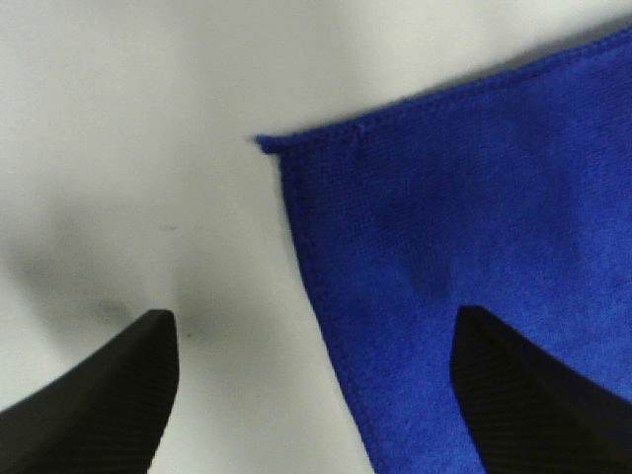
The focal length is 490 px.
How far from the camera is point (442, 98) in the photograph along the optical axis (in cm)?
12.6

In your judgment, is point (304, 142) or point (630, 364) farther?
point (630, 364)

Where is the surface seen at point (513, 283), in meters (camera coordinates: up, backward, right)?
(-0.020, -0.145, 0.059)

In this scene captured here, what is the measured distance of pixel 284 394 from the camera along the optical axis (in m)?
0.145

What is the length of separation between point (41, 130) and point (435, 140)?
9.7 centimetres

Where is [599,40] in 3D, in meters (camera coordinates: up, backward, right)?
(0.045, -0.127, 0.074)

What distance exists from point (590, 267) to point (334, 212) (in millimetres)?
80

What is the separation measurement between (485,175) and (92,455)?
111mm

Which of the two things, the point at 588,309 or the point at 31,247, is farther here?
the point at 588,309

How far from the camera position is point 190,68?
11.7 cm

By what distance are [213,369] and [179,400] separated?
13mm

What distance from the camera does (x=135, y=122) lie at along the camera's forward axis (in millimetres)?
118

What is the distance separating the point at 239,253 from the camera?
131mm

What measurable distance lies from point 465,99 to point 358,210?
0.040 m

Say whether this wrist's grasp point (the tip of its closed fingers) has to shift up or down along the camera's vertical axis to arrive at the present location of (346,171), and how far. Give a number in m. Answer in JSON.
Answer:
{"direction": "up", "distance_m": 0.043}

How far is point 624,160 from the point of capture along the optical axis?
0.140 metres

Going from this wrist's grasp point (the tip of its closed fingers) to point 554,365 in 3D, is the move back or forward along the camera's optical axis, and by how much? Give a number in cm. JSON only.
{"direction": "back", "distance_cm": 3.1}

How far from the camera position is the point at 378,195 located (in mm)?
131

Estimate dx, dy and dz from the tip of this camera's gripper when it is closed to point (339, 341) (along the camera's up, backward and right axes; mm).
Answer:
(-5, -21, 7)

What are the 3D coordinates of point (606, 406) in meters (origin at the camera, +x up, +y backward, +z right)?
(-0.030, -0.076, 0.045)

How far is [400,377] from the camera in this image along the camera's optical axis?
148mm

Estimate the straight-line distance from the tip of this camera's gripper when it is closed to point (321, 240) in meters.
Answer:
0.028

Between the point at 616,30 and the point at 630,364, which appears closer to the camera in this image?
the point at 616,30

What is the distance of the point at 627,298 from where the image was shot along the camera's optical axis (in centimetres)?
15.2
